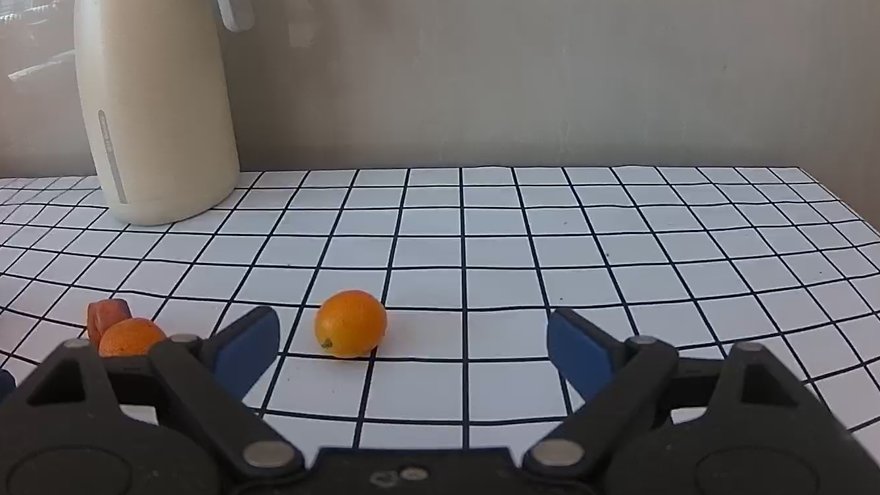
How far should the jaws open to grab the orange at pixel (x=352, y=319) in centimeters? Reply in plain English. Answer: I'd say 3.5 cm.
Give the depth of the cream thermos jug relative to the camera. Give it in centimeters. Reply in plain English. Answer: Estimated at 32.5 cm.
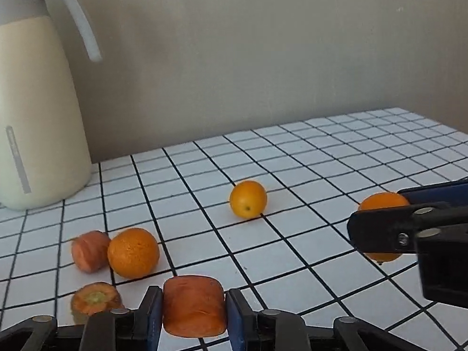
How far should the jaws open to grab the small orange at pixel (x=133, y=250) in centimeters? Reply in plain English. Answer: I'd say 3.8 cm.
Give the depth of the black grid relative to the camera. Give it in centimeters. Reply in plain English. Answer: Estimated at 29.6 cm.
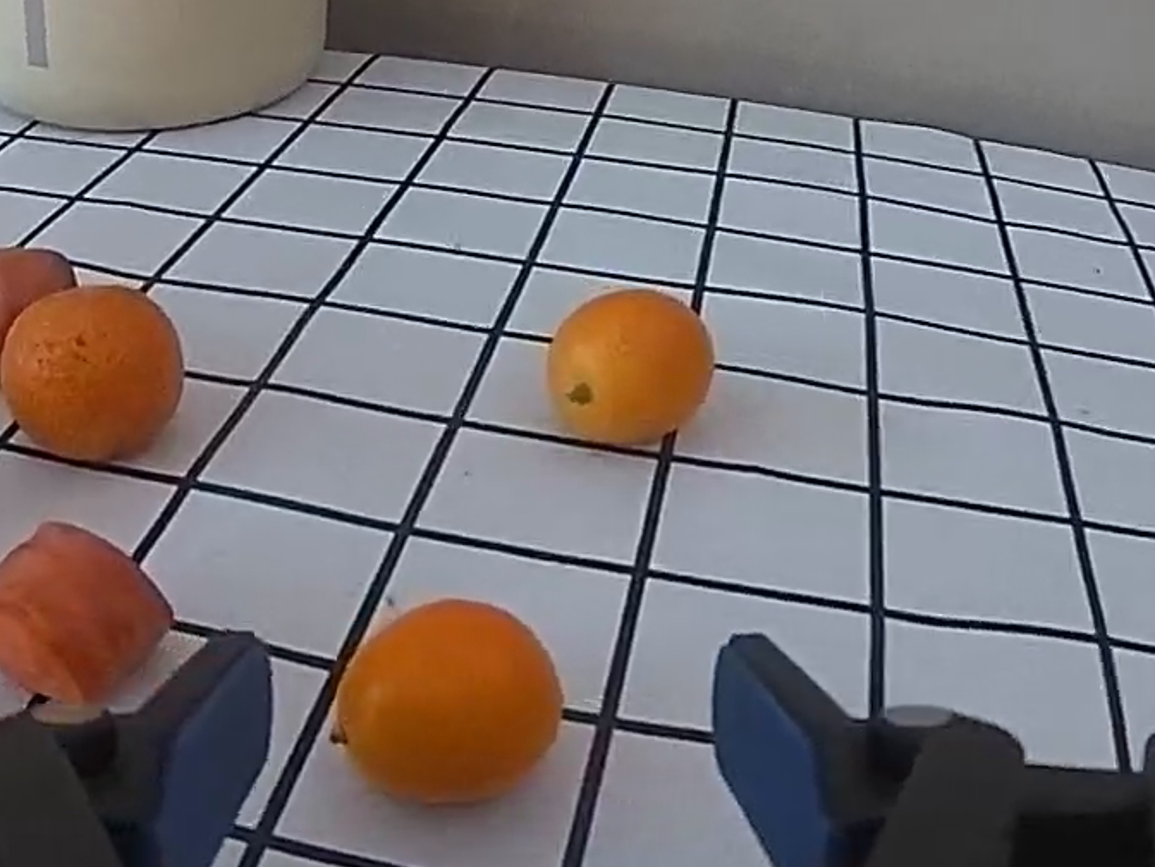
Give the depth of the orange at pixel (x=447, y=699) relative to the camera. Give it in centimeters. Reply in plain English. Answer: Estimated at 18.3 cm.
